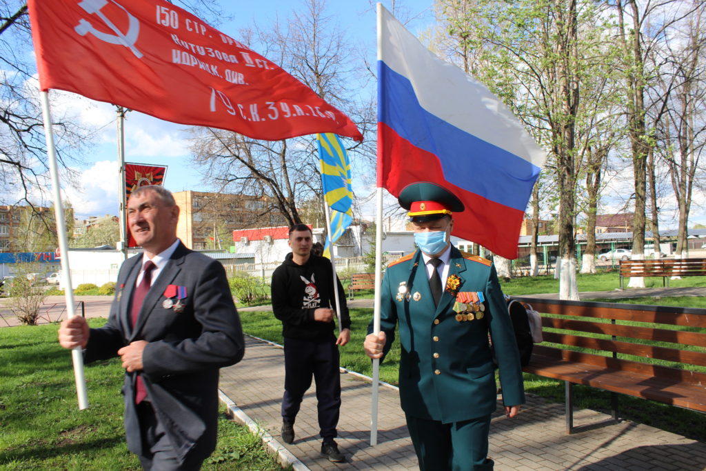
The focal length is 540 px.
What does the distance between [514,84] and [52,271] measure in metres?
17.8

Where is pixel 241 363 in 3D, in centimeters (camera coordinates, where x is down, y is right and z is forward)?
(211, -185, 901)

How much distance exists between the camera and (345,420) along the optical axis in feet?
18.6

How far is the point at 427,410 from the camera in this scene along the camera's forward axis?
10.1 feet

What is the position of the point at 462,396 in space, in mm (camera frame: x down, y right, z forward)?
(882, 600, 2984)

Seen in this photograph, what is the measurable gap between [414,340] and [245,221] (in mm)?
23143

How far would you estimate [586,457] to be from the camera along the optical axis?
452 centimetres

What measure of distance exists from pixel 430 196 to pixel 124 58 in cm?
226

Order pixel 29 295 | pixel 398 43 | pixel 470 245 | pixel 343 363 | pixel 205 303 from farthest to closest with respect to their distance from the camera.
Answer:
pixel 470 245, pixel 29 295, pixel 343 363, pixel 398 43, pixel 205 303

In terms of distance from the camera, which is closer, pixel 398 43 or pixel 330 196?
pixel 398 43

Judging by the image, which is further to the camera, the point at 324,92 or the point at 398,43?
the point at 324,92

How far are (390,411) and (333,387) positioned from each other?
1.31 m

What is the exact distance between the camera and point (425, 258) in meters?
3.28

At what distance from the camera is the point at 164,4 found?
3.95 meters

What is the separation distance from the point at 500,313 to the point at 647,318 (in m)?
2.93

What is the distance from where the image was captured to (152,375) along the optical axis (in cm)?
240

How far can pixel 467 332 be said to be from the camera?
307 cm

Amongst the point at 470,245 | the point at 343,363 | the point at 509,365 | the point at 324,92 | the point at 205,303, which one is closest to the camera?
the point at 205,303

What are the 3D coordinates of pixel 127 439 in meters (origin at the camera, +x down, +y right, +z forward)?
(0.99, -1.09, 2.64)

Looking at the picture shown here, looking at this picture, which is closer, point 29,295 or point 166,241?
point 166,241

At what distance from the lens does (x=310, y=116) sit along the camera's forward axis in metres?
4.48

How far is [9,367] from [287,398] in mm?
6715

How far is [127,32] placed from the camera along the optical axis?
3740mm
